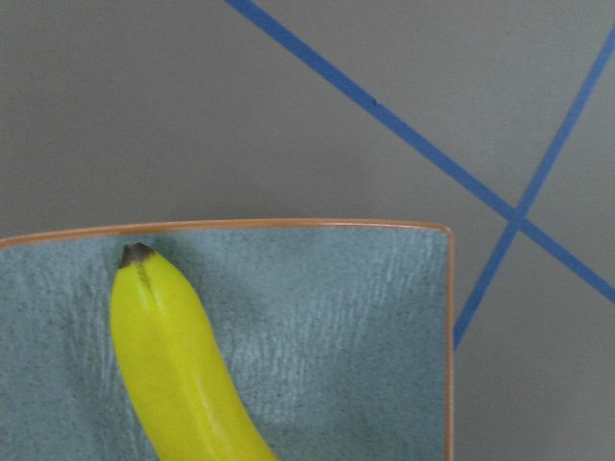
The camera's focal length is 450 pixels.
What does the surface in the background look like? It's a plain grey surface with blue lines crossing on it.
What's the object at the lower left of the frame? It's a yellow banana with a dark tip, possibly a fake one.
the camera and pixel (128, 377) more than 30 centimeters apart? nope
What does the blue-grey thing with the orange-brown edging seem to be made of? It looks like fabric, with a stitched or bound border.
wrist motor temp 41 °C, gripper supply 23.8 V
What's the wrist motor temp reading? The wrist motor is at 41 °C.
